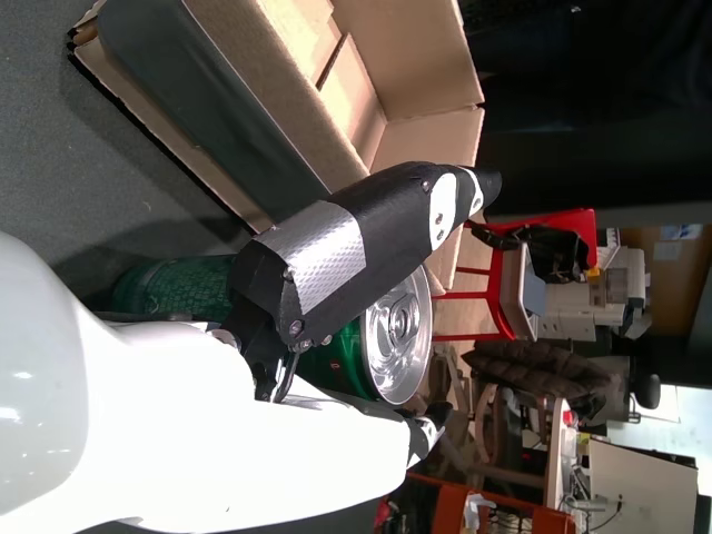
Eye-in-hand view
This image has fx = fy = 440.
Need depth of the point at (88, 126) from the camera. I need it in m. 0.18 meters
Which lies at a shorter distance from the camera: the point at (673, 441) or the point at (485, 217)? The point at (485, 217)
Please compute the straight-line distance between the point at (88, 126) and the point at (553, 354). I need it in m. 2.17 meters
What's the distance from my viewpoint to the point at (553, 354)? I need it in m. 2.04 meters
Say the depth of the point at (560, 467). I need it in m. 1.57 meters
From where this photo was taken, how far away is the point at (266, 51)? I need it in m. 0.15 meters
Guess how far the point at (309, 198) is from the lens. I need it in m. 0.22 meters
